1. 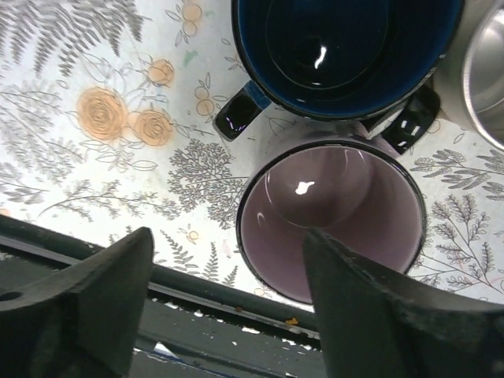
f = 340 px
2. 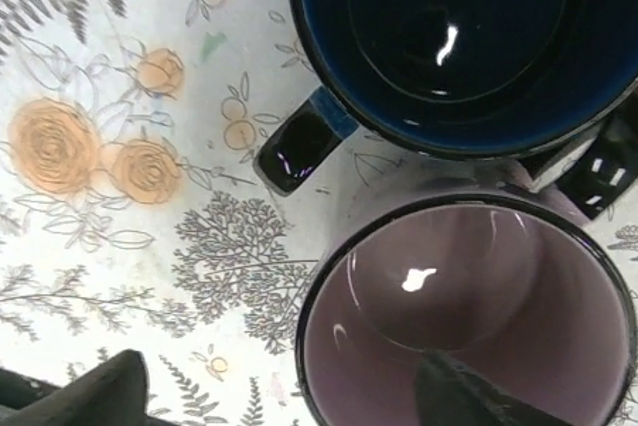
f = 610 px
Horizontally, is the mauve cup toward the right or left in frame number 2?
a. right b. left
a. right
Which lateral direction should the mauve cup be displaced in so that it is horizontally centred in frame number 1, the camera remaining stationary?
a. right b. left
b. left
